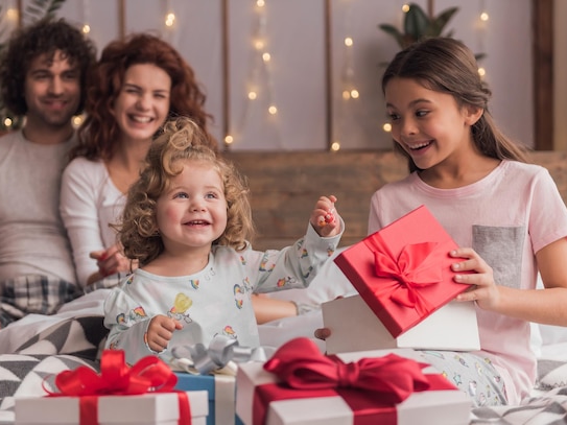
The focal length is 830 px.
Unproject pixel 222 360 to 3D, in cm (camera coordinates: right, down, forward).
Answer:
(-8, 21, 114)

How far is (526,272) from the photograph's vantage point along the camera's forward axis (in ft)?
5.30

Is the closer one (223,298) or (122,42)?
(223,298)

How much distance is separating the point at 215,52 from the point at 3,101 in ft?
3.23

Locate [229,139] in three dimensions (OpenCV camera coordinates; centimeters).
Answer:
(-22, -30, 336)

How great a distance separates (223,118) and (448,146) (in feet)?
6.07

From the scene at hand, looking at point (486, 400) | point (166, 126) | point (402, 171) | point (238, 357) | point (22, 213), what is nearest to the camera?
point (238, 357)

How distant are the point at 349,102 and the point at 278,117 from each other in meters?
0.29

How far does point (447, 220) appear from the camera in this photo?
1655 mm

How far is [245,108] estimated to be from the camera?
3365 millimetres

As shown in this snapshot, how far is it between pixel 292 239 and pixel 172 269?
54.9 inches

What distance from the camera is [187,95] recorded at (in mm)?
2431

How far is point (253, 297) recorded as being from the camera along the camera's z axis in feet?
7.21

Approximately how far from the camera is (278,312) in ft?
7.20

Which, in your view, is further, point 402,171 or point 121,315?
point 402,171

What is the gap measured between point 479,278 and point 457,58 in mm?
494

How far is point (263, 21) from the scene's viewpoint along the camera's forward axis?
3.34 m

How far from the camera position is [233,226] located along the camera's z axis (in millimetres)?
1596

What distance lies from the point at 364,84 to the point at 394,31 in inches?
9.7

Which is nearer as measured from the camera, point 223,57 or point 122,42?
point 122,42

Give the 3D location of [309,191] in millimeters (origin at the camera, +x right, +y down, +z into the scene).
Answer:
(92, -74, 2912)

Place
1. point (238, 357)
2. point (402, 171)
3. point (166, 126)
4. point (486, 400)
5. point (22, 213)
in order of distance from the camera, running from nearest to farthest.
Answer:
point (238, 357)
point (486, 400)
point (166, 126)
point (22, 213)
point (402, 171)

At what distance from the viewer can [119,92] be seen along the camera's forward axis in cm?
239
